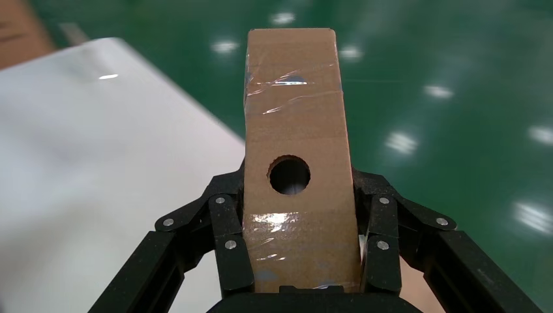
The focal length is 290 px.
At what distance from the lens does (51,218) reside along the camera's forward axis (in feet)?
1.919

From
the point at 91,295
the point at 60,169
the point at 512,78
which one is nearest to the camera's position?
the point at 91,295

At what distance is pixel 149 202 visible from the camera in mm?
615

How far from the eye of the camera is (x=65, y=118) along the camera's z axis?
726mm

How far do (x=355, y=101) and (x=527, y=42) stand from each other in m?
0.697

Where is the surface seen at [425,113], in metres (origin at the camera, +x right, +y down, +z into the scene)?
(0.404, -0.126, 0.778)

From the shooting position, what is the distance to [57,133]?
27.56 inches

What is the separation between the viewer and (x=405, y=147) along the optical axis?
71.7 centimetres

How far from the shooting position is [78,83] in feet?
2.604

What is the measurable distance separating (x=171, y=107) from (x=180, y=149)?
0.144 meters

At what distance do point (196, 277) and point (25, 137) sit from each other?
56.1 centimetres

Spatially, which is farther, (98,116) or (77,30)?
(77,30)

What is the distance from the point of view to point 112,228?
0.579m

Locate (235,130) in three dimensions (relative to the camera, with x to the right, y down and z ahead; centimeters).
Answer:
(-10.9, -7.4, 72.7)

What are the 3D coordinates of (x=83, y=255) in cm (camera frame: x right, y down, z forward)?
(-37.8, 18.7, 54.7)

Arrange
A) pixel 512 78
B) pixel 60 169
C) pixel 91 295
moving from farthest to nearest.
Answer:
1. pixel 512 78
2. pixel 60 169
3. pixel 91 295

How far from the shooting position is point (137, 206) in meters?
0.609

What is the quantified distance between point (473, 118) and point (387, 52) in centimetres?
32.7

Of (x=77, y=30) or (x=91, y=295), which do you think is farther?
(x=77, y=30)

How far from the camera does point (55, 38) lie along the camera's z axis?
89.8 cm

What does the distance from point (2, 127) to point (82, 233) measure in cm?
39.4

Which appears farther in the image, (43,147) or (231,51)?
(231,51)

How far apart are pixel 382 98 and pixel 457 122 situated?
208 millimetres
